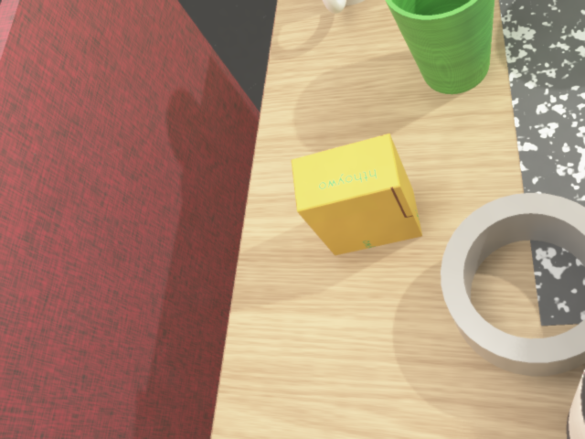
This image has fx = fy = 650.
dist the spot at pixel (457, 57) to the box located at (356, 196) - 13.2 cm
Euclidean distance the spot at pixel (482, 347) to the spot at pixel (382, 209) - 10.3 cm
the spot at pixel (71, 380) to the spot at pixel (409, 222) dist - 35.7 cm
the spot at pixel (382, 209) camera distance - 41.1 cm
estimated 3D distance, the spot at pixel (572, 332) to the spot at pixel (442, 133) - 18.3 cm
the box located at (356, 196) distance to camera - 39.1 cm
